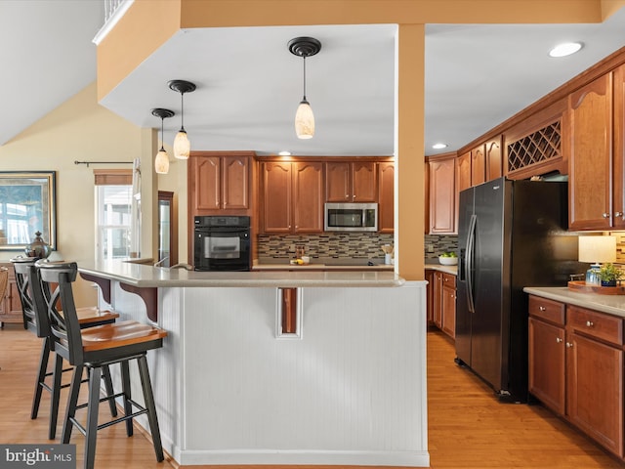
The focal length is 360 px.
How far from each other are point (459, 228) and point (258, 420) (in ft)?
7.73

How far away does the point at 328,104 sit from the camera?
9.54 feet

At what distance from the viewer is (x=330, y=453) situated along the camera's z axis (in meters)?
1.84

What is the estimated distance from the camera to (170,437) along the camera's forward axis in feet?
6.30

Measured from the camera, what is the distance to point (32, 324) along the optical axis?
2113 mm

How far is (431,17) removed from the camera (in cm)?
182

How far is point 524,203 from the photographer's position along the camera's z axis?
99.5 inches

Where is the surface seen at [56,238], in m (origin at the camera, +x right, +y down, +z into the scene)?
(-3.63, 0.06, 5.08)

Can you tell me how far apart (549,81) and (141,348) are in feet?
10.0

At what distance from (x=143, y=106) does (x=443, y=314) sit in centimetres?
367

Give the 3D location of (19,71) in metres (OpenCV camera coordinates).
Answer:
(-3.39, -1.88, 4.15)

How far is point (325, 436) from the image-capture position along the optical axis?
1849mm

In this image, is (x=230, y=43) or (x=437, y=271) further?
(x=437, y=271)

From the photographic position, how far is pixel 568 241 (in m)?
2.57

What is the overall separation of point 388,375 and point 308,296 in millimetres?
581

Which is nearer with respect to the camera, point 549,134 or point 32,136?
point 549,134

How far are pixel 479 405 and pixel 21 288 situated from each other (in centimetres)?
309

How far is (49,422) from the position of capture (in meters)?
2.15

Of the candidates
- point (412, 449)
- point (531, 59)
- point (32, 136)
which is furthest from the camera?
point (32, 136)

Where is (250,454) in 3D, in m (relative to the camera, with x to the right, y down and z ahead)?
(-0.32, 1.13, 1.84)

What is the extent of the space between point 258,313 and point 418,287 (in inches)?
32.6

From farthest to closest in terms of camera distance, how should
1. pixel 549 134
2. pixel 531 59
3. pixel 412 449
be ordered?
pixel 549 134 > pixel 531 59 > pixel 412 449

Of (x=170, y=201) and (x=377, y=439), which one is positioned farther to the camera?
(x=170, y=201)
